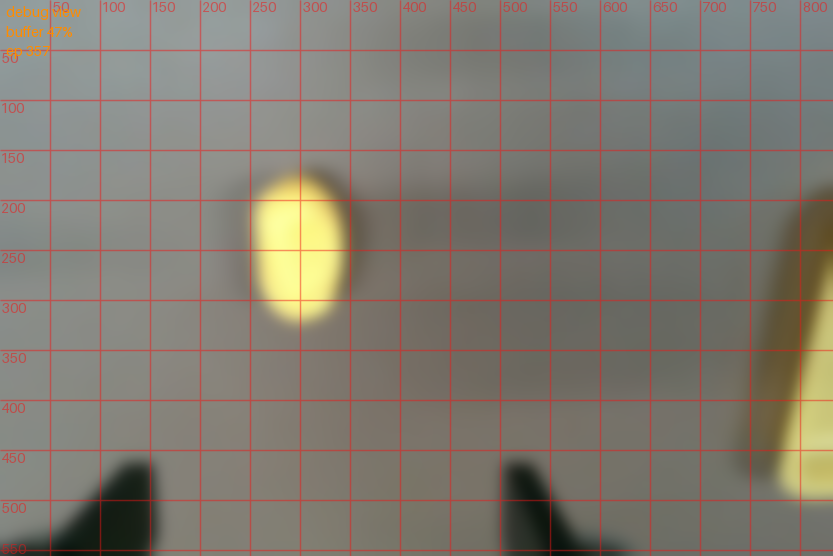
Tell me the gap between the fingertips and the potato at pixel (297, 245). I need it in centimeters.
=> ~19.4cm
